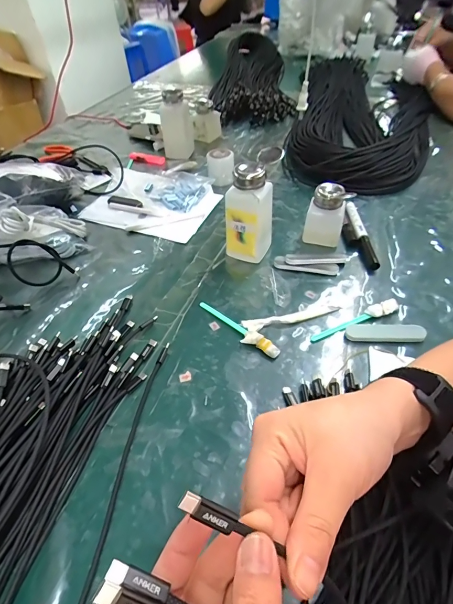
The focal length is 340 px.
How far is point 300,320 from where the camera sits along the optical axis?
40.2 cm

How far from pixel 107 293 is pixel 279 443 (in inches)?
13.79

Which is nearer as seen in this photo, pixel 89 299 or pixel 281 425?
pixel 281 425

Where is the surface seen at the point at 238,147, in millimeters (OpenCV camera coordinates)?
(27, -350, 768)

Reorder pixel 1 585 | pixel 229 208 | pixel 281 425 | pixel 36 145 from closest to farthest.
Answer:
pixel 281 425, pixel 1 585, pixel 229 208, pixel 36 145

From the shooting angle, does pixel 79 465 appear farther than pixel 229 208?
No

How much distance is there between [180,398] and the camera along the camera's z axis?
13.55 inches

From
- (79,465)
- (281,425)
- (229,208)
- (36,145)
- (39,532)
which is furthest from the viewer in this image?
(36,145)

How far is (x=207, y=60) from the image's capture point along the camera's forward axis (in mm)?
2329

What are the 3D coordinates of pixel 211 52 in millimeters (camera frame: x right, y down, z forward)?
(-98, -1641, 2229)

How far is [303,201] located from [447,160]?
1.188 ft

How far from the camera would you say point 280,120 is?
2.887ft

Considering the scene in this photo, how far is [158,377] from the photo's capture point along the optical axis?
0.363m

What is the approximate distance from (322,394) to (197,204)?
0.395m

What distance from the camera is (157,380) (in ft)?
1.181

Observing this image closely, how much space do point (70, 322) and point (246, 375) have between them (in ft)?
0.760

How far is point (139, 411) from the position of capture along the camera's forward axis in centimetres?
33.7

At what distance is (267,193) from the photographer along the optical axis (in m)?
0.438

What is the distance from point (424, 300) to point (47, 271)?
527 mm

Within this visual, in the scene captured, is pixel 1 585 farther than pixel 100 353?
No

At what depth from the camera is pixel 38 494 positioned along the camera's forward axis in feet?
0.918

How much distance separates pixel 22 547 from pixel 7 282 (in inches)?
13.90

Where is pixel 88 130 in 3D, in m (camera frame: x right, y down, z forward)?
(-0.363, -0.452, 0.896)
